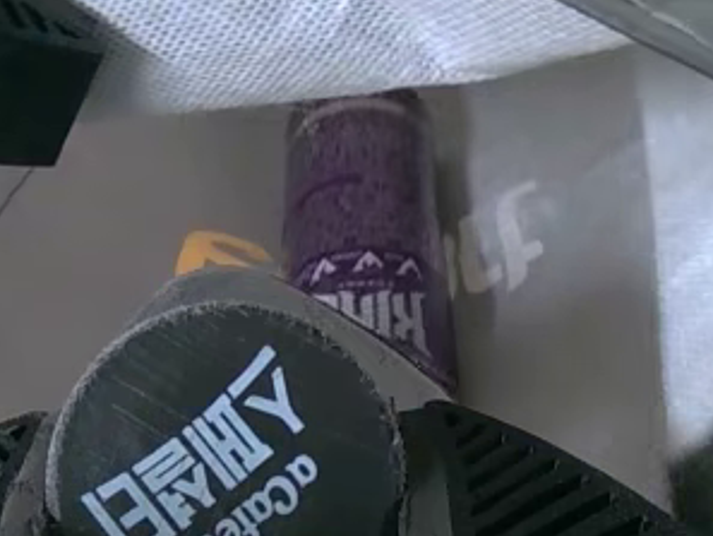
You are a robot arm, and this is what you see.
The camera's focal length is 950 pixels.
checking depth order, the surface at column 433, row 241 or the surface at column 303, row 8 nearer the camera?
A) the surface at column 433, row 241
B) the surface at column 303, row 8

B

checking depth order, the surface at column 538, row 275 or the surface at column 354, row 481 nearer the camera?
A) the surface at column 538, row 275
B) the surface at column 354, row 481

B

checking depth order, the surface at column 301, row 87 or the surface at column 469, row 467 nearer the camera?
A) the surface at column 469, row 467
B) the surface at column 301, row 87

A

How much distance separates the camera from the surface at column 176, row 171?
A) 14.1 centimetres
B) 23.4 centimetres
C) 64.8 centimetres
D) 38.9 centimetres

D

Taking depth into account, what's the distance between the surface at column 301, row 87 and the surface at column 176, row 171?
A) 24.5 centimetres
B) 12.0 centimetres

A

